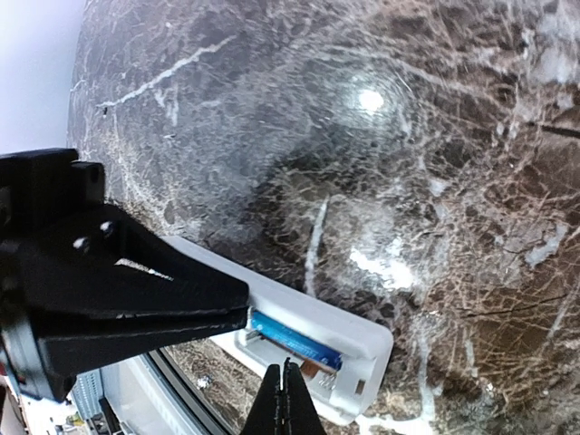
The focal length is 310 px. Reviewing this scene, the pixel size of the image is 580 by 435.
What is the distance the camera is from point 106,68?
0.292 m

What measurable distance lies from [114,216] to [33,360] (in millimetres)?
69

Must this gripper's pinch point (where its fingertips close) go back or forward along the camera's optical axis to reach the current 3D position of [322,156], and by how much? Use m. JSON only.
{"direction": "forward", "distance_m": 0.019}

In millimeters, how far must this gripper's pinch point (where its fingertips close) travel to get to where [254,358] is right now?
31

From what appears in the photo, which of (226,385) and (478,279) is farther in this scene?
(226,385)

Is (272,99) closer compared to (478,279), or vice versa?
(478,279)

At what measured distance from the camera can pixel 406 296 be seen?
0.314 feet

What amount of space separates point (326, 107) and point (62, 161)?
11.0 cm

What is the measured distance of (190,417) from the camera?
9.26 inches

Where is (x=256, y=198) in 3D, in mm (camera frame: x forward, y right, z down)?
(139, -11, -9)

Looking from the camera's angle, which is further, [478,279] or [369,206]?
[369,206]

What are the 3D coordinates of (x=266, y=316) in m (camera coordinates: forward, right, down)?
(0.117, -0.006, 0.038)

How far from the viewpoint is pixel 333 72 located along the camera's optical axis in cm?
10.4

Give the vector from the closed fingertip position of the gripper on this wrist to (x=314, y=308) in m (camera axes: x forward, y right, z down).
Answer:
(0.017, 0.012, -0.019)

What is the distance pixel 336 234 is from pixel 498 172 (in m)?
0.060

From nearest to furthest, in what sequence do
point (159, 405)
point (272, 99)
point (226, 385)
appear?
point (272, 99) < point (226, 385) < point (159, 405)

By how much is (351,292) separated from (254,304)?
38mm

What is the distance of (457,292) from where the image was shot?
0.274 feet

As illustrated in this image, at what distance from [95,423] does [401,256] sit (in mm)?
3385

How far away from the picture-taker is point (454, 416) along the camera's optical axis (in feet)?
0.275

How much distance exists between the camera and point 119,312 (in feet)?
0.284

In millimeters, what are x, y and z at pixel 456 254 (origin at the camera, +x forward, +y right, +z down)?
(83, 53, 11)

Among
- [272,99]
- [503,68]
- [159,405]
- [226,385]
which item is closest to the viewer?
[503,68]

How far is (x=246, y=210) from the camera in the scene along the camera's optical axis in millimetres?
145

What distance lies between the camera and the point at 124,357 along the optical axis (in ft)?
0.303

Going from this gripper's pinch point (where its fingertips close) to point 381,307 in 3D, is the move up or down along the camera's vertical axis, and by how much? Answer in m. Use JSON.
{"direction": "up", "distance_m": 0.021}

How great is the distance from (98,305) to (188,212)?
0.341 ft
